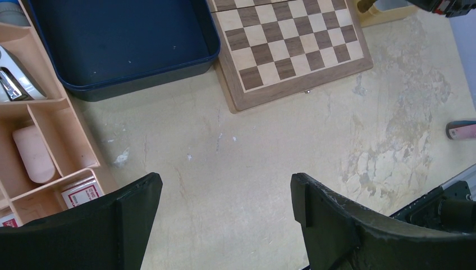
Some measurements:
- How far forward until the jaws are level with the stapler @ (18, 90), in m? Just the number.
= 0.109
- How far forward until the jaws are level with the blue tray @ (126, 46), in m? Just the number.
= 0.221
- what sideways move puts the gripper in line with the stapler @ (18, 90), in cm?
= left by 20.9
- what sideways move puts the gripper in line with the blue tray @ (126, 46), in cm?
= left by 14.4
